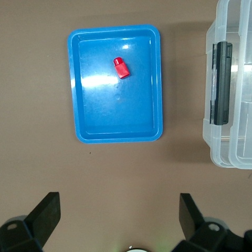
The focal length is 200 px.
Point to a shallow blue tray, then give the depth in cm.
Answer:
[115, 116], 63.8 cm

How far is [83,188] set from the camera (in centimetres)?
68.5

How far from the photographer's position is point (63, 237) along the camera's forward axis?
2.365 ft

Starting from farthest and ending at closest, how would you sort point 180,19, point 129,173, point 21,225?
1. point 129,173
2. point 180,19
3. point 21,225

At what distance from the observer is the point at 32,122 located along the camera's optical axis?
2.168 ft

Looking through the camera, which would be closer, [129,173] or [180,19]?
[180,19]

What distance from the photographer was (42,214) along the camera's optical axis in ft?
0.406

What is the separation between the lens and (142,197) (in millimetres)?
675

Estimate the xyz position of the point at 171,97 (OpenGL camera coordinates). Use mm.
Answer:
(140, 89, -617)

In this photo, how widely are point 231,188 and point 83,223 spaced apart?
1.680ft

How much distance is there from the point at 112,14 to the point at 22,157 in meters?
0.533

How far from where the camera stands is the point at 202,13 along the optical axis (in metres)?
0.574

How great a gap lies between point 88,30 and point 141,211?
1.934ft

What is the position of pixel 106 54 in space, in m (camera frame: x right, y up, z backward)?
(-0.057, 0.214, -0.611)

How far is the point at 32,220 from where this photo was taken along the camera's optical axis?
116 mm

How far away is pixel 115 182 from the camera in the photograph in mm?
673

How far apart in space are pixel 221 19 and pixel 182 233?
0.653m

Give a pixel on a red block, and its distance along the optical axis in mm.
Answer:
(122, 67), 588 mm

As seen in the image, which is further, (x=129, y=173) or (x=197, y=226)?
(x=129, y=173)
